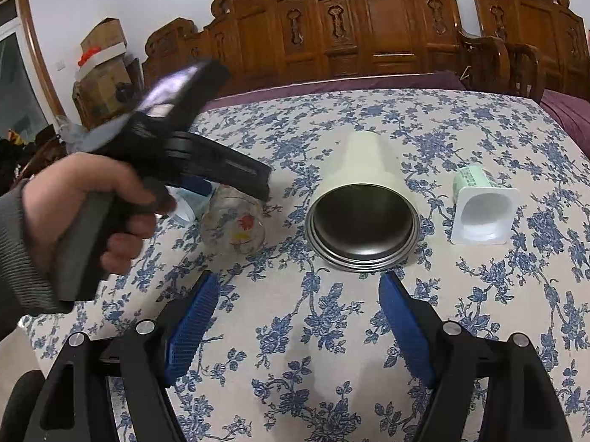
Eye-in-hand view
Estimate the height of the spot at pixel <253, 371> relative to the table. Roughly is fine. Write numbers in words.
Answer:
zero millimetres
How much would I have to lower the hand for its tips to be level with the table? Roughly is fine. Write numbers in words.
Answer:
eighty-seven millimetres
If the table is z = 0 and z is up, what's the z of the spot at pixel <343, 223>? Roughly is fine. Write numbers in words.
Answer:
thirty millimetres
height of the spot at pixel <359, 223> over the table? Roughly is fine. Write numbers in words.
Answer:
twenty-five millimetres
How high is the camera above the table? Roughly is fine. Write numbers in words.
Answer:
one hundred ninety-seven millimetres
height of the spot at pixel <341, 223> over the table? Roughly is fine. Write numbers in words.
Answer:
thirty-one millimetres
